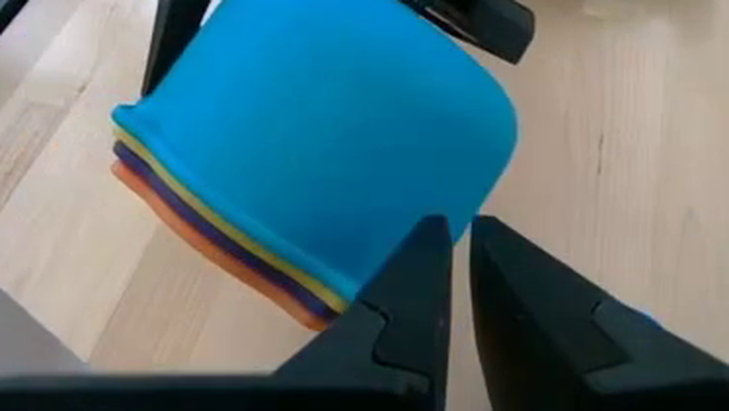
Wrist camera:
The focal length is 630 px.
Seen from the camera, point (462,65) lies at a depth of 5 in.
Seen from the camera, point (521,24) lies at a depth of 9 in.
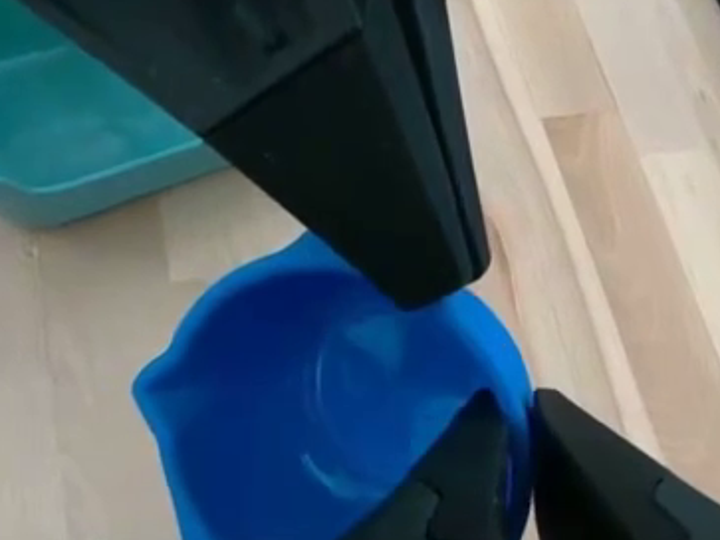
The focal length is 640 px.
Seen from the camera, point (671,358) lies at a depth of 11 in.
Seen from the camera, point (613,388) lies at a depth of 11 in.
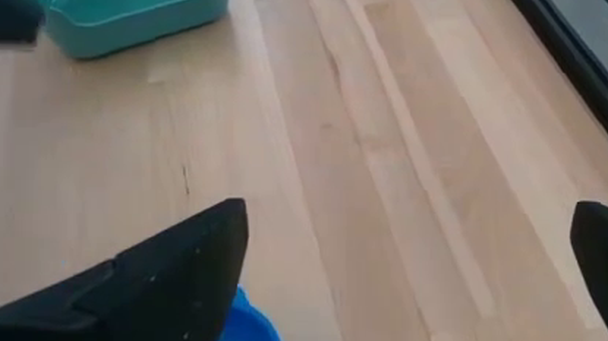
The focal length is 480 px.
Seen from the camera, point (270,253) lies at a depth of 12 in.
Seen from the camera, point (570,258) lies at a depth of 11 in.
